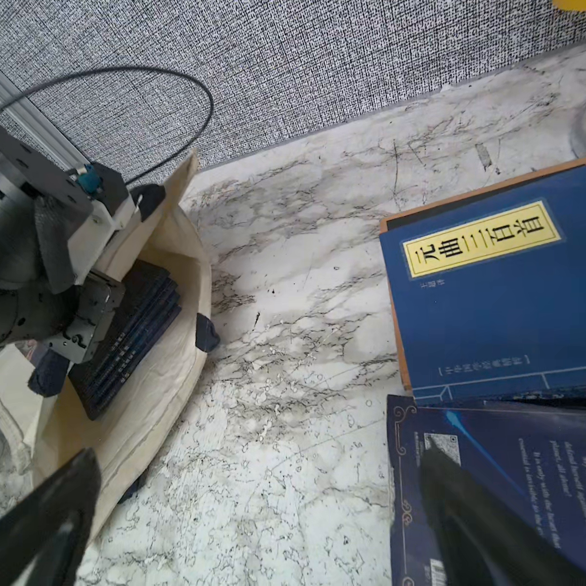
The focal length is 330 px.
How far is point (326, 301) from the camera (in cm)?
38.7
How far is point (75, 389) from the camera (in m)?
0.443
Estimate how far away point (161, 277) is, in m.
0.480
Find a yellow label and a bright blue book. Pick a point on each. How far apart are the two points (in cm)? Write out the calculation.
Yellow label: pixel (522, 228), depth: about 22.8 cm
Bright blue book: pixel (567, 279), depth: about 20.4 cm
Offset in the image plane: about 3.5 cm
Depth offset = 22.8 - 20.4 = 2.4 cm
Total distance = sqrt(offset in the image plane^2 + depth offset^2) = sqrt(3.5^2 + 2.4^2) = 4.2 cm
